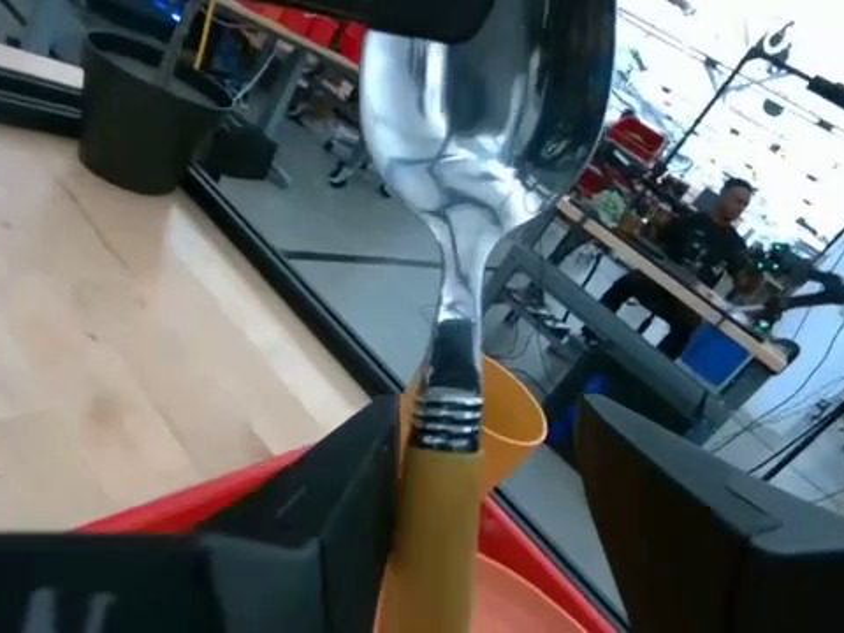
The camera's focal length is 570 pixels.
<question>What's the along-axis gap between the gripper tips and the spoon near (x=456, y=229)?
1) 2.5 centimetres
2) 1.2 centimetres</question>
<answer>2</answer>
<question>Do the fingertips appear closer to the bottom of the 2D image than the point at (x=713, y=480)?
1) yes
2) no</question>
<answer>2</answer>
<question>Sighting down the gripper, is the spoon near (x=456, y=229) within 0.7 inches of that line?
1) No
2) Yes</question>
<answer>1</answer>
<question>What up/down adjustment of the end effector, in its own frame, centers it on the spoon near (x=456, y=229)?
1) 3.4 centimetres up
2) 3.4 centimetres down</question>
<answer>1</answer>
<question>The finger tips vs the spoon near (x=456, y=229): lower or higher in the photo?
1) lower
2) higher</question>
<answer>1</answer>
